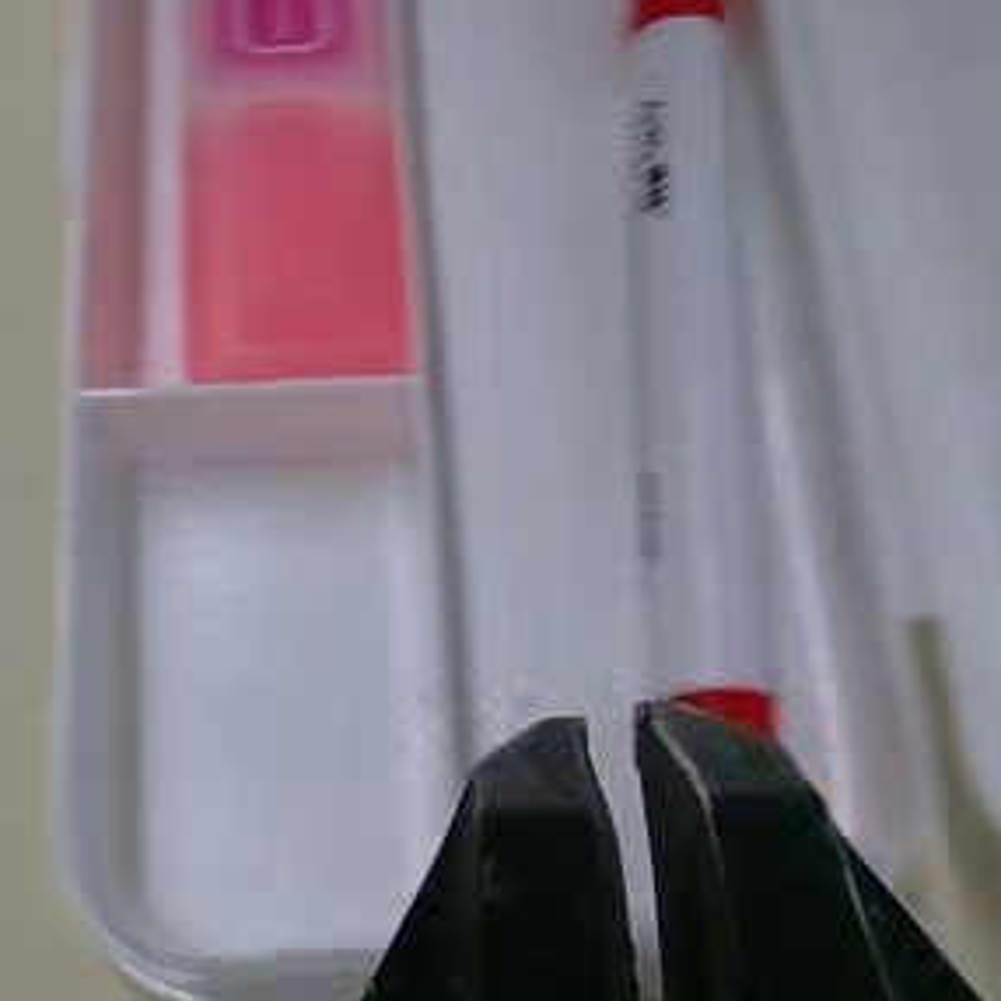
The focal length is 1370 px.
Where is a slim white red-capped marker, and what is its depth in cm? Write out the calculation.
Position in the image: (705, 586)
Edges: (630, 300), (732, 292)
Span in pixels = sqrt((732 - 630)^2 + (300 - 292)^2) = 102 px
True span: about 1.2 cm
Distance from the camera = focal length * true span / span in pixels = 1370 * 1.2 / 102 = 16.1 cm
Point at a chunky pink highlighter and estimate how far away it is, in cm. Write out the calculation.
Position in the image: (295, 201)
Edges: (190, 76), (386, 76)
Span in pixels = 386 - 190 = 196 px
True span: about 2.5 cm
Distance from the camera = focal length * true span / span in pixels = 1370 * 2.5 / 196 = 17.5 cm
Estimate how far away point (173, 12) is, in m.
0.181
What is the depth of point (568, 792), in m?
0.080
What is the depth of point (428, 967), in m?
0.071
